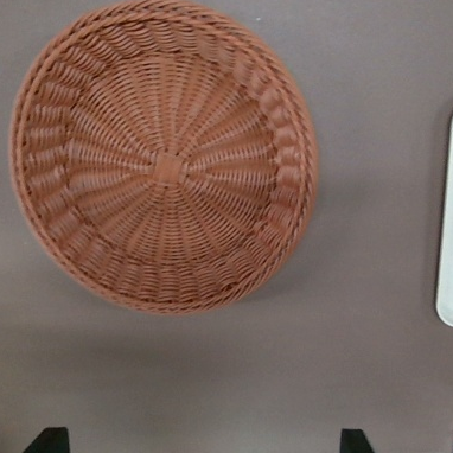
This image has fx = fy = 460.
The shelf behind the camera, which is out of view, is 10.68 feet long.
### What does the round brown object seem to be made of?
It seems to be made of woven wicker or a plastic that looks like wicker.

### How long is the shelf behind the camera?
10.68 feet

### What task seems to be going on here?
The gripper isn't holding anything in view, so the task isn't clear, though it may be about to pick something up or put something down.

### Should the jaws be shifted right to match up with the empty basket at (167, 171)?
no

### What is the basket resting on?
The basket is resting on a plain grey surface.

